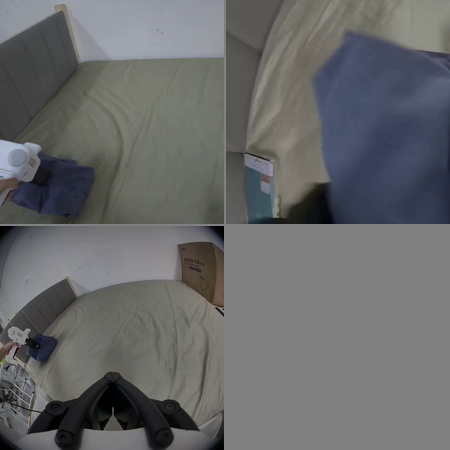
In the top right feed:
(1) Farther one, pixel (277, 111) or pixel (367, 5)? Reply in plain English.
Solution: It would be pixel (277, 111).
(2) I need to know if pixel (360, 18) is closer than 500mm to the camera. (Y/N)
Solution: Y
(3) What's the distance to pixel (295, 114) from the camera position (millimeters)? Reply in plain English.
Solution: 239mm or so.
